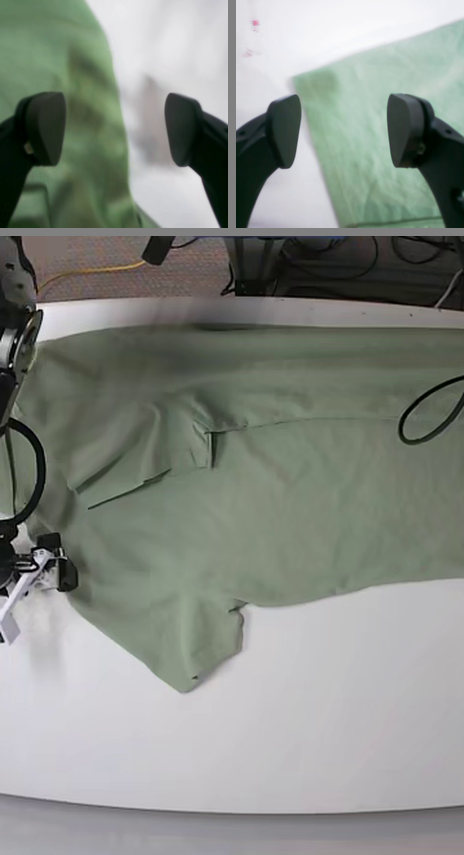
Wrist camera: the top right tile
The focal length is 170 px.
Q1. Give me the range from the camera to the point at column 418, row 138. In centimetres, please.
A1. Looks like 7.8 cm.

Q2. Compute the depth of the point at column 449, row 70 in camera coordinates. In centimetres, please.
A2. About 19.9 cm from the camera.

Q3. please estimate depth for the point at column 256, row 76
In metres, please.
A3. The point at column 256, row 76 sits about 0.231 m away.

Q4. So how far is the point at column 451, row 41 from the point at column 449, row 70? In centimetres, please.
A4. approx 3.2 cm

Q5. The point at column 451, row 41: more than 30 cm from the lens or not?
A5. no

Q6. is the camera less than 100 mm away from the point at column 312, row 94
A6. no

